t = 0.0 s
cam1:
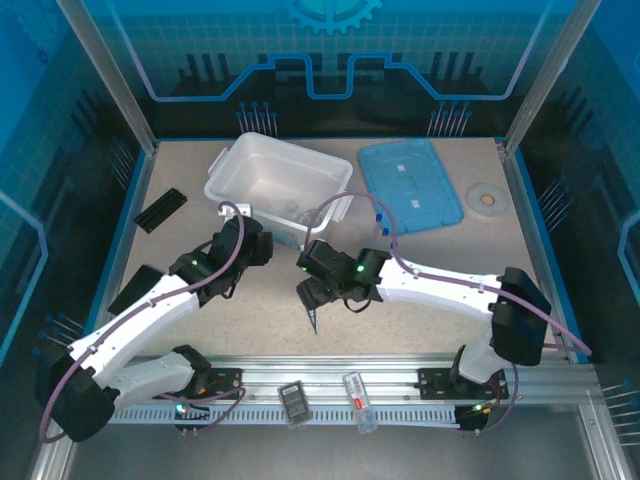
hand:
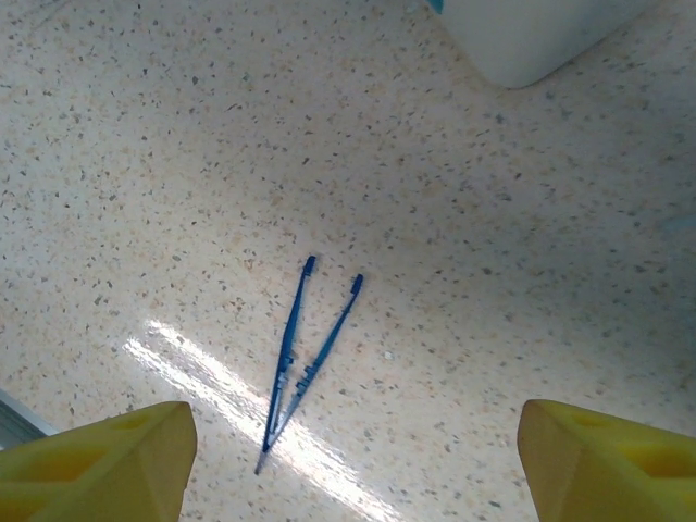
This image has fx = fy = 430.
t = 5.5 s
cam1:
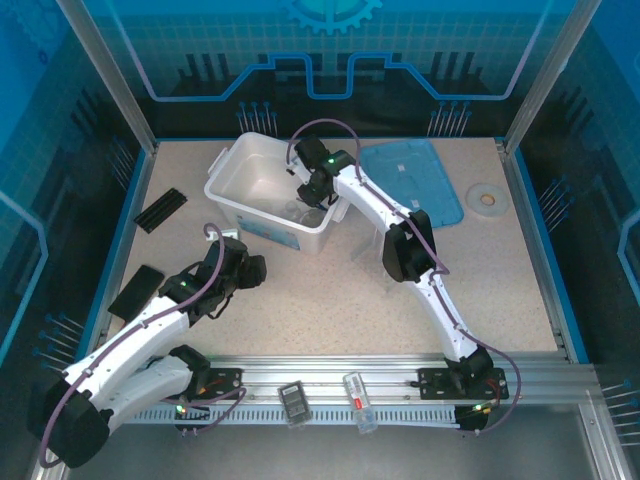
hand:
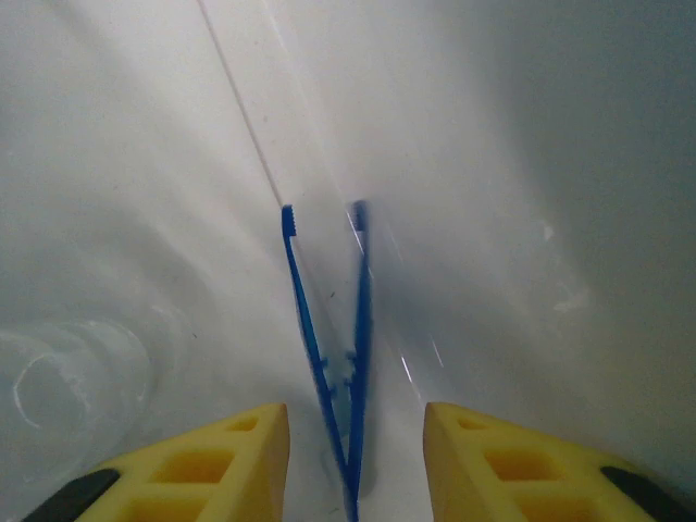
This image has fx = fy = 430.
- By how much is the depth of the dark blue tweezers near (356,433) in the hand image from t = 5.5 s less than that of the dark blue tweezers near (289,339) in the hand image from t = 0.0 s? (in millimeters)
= 55
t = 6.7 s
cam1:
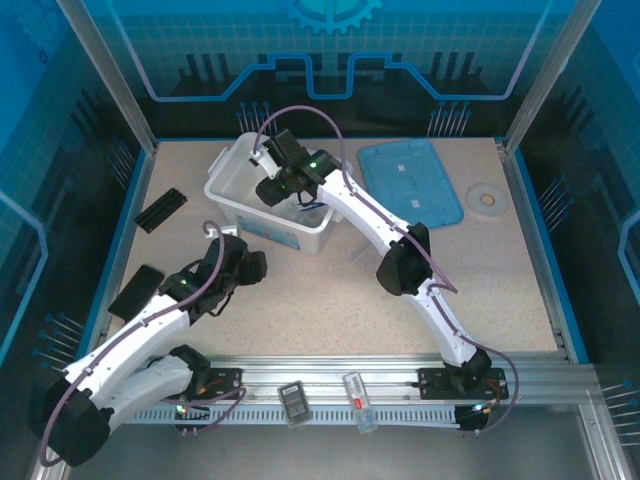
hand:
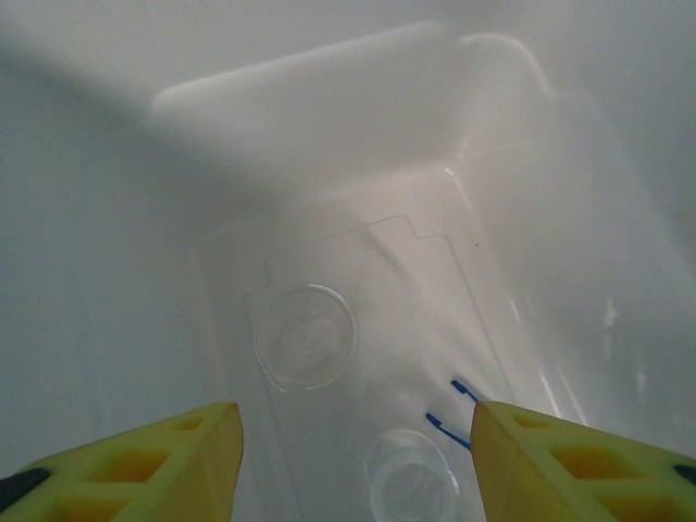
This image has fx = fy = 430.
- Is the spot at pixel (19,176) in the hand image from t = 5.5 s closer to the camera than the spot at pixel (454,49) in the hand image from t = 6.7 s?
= yes
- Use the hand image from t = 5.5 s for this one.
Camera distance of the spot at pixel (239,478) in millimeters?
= 61
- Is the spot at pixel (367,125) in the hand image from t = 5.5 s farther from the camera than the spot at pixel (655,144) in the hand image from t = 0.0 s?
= no
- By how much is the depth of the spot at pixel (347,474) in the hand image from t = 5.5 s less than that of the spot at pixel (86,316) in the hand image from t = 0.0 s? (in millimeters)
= 70
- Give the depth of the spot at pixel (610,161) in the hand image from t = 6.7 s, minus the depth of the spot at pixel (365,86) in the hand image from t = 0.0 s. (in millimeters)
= -28
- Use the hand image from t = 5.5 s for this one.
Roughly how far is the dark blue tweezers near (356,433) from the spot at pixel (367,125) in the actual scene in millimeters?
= 107
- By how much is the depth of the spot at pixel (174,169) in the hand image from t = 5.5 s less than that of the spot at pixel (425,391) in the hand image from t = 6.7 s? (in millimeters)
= 110
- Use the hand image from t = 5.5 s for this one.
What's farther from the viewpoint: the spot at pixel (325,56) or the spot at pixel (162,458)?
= spot at pixel (325,56)
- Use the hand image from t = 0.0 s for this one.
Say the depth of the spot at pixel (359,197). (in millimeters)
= 210
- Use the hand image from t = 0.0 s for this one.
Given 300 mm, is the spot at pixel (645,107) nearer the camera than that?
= yes
